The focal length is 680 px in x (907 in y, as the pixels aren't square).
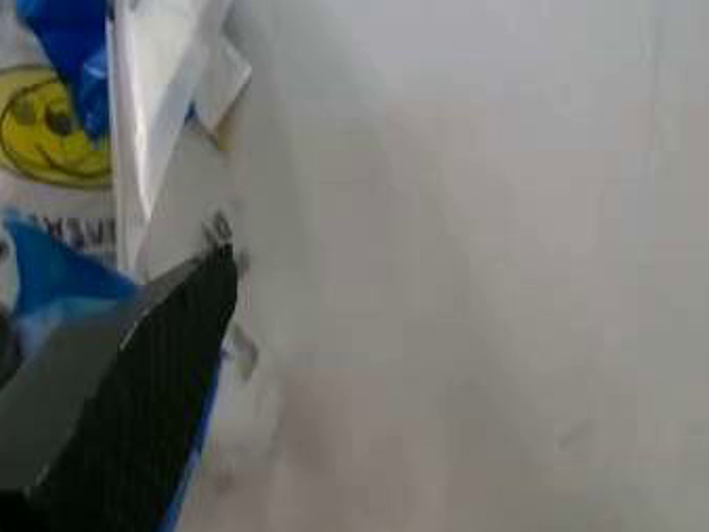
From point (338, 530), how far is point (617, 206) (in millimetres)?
318

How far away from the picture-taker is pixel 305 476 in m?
0.599

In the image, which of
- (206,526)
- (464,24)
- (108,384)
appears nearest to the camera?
(108,384)

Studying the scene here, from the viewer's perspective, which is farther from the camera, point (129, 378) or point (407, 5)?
point (407, 5)

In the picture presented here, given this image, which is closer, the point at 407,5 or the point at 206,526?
the point at 407,5

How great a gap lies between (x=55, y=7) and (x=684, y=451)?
54.1 cm

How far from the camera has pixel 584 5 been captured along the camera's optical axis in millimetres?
476

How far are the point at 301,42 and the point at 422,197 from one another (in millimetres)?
126

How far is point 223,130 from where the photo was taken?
0.534 metres

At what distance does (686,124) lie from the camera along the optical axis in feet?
1.586

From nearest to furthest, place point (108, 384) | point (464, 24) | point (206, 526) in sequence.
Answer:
point (108, 384)
point (464, 24)
point (206, 526)

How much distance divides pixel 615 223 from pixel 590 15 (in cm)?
12.0

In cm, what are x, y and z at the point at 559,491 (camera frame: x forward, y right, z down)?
(56.7, 17.6, 14.5)

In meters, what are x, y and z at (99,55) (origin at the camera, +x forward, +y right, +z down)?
(0.500, -0.175, -0.110)

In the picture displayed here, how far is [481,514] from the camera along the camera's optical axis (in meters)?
0.583

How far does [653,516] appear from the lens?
56.0 cm

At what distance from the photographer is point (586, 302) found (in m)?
0.526

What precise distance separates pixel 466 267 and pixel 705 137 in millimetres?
197

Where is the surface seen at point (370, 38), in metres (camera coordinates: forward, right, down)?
(0.506, 0.013, -0.126)

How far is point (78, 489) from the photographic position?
0.080 meters

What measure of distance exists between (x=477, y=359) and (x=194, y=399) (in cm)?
46.2

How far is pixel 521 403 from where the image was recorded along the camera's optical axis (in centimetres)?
55.3

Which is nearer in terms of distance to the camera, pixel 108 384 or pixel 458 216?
pixel 108 384
